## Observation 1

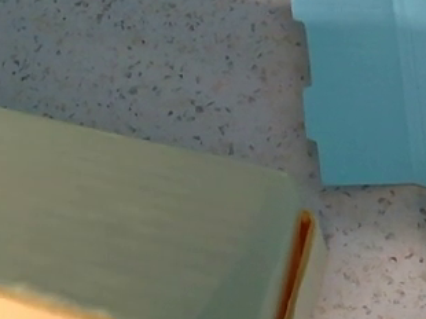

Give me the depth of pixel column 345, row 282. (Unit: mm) 193
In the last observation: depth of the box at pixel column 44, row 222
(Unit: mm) 112
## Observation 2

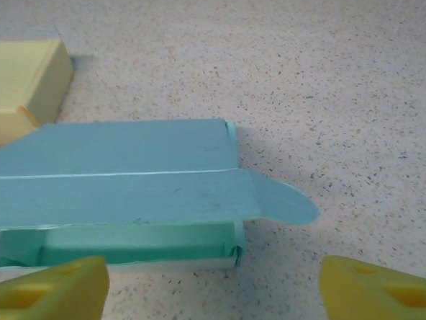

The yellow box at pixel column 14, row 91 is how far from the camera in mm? 240
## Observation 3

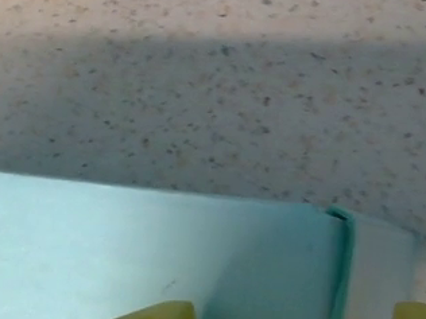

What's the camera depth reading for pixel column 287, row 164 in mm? 201
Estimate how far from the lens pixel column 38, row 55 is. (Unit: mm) 267
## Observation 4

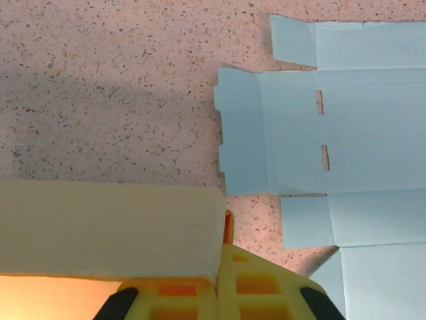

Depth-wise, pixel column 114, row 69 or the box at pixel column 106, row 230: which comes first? box at pixel column 106, row 230
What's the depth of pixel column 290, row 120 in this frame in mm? 205
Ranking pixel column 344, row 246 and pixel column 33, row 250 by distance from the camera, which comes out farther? pixel column 344, row 246
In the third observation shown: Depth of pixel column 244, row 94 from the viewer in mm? 213
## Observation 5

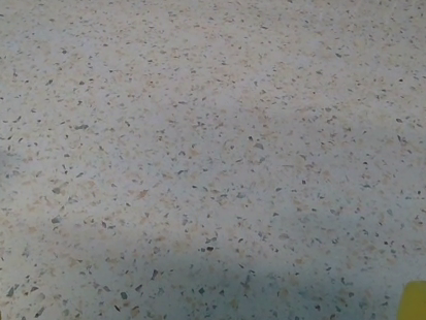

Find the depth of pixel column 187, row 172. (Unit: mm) 213
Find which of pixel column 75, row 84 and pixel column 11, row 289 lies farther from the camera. pixel column 75, row 84
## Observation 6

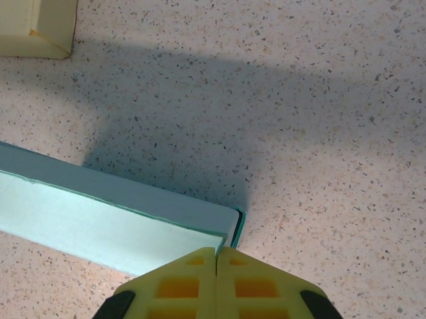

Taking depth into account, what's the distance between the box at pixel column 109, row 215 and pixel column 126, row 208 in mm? 10
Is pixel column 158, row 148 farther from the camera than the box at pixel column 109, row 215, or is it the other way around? pixel column 158, row 148
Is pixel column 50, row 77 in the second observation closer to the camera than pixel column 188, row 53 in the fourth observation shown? No
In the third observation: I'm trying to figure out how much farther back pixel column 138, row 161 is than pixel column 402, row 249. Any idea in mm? 85
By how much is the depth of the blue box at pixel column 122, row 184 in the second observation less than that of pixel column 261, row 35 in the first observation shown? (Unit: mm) 99
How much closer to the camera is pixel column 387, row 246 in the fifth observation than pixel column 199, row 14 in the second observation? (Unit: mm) 195
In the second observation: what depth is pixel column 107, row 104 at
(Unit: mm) 289
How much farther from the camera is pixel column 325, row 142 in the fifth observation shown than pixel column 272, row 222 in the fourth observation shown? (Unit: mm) 37
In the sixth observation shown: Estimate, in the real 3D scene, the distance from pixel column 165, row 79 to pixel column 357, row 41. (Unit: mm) 154
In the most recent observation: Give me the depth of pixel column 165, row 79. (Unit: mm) 229
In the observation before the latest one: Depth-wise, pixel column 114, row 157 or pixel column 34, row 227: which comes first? pixel column 34, row 227
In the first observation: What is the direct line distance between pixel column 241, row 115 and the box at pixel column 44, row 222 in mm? 114
